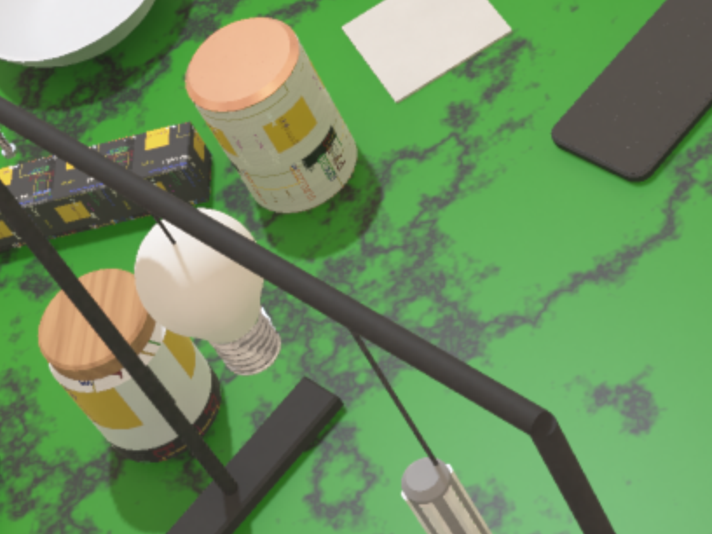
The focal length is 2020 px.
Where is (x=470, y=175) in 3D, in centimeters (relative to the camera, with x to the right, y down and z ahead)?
(7.0, -5.6, 124.6)

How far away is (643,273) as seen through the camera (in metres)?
1.16

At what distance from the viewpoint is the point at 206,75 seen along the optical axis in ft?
3.99

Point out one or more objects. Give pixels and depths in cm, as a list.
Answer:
- bulb [206, 297]: 77.7 cm
- jar [110, 383]: 113.1 cm

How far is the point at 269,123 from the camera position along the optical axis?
120.8 centimetres

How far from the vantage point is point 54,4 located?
4.855 feet

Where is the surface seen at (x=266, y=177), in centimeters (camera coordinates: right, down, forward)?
(-5.5, -5.5, 124.7)

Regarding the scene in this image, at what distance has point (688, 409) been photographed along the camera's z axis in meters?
1.09

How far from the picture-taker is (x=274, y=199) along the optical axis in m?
1.27

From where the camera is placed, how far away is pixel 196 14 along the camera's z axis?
4.672 ft

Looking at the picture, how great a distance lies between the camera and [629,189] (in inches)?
47.06
